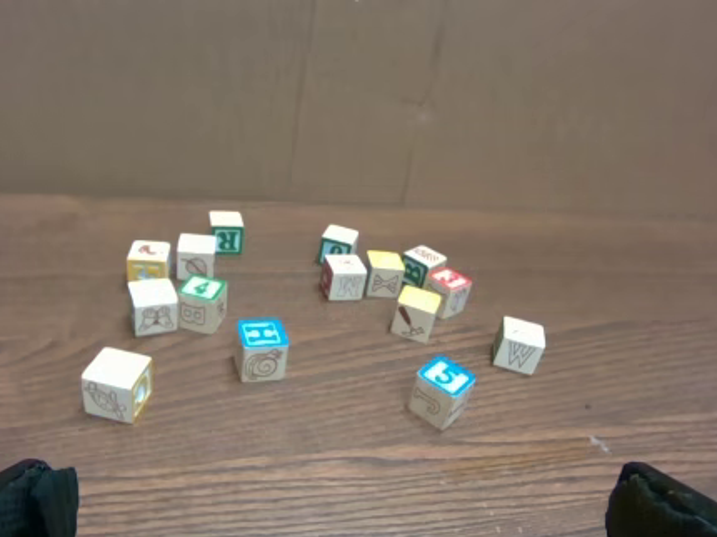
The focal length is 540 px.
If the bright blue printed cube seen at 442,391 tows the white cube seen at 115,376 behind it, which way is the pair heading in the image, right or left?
right
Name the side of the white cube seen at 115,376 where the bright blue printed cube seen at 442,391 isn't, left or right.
left
